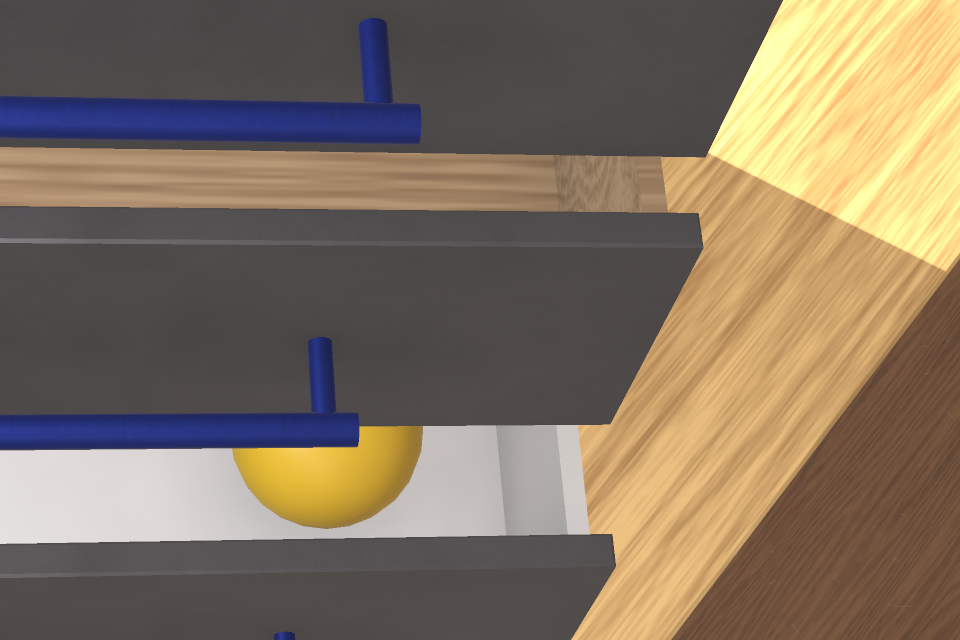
Depth of the point at <572, 307> from the viewer?
A. 5941 mm
B. 1464 mm
C. 727 mm
D. 2949 mm
C
From the camera, how far is the point at <37, 484>?
A. 1696 mm
B. 918 mm
C. 269 mm
D. 497 mm
B
Depth comparison between the point at <457, 503> and the point at <141, 366>: which is farther?
A. the point at <141, 366>
B. the point at <457, 503>
B
